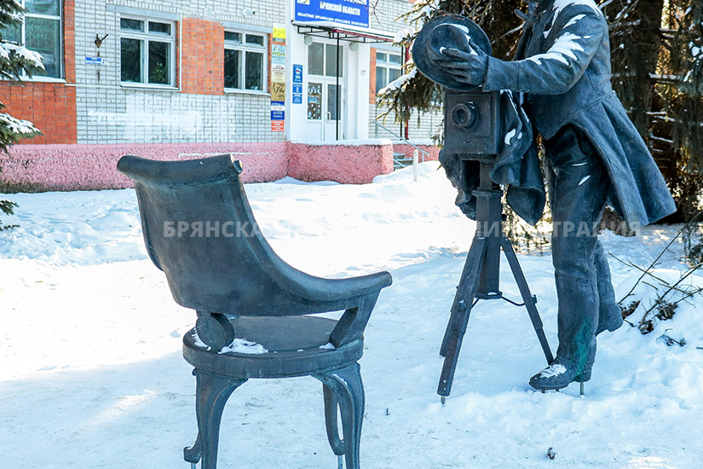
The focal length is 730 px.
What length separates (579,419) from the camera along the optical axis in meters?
3.13

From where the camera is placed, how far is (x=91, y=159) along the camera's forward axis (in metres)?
14.2

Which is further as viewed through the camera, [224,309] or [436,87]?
[436,87]

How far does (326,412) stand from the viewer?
8.85 feet

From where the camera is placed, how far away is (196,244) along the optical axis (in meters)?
2.05

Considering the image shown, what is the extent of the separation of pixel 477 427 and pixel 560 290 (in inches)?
29.6

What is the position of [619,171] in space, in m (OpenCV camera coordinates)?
(1.15, -0.27, 3.13)

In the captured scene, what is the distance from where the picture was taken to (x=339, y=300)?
7.14 feet

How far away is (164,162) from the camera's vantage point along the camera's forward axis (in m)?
1.99

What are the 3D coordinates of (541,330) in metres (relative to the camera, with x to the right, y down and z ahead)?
(0.93, 0.47, 3.58)

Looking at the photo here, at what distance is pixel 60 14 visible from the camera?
13940 millimetres

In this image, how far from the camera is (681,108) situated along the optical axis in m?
7.01

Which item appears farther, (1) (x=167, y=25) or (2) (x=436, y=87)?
(1) (x=167, y=25)

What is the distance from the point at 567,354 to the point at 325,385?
144 centimetres

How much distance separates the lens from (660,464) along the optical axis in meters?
2.75

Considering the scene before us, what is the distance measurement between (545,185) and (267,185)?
12.3 m

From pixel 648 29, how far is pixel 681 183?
2140 mm

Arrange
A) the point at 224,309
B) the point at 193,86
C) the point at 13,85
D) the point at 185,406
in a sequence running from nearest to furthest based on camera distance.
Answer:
the point at 224,309 → the point at 185,406 → the point at 13,85 → the point at 193,86

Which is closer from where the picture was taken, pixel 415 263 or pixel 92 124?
pixel 415 263

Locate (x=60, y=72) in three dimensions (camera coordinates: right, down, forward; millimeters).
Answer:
(-5501, -3059, 13998)

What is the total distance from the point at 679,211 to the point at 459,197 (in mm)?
6233

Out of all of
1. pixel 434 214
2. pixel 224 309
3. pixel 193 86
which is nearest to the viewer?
pixel 224 309

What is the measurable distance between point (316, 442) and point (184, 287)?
112 centimetres
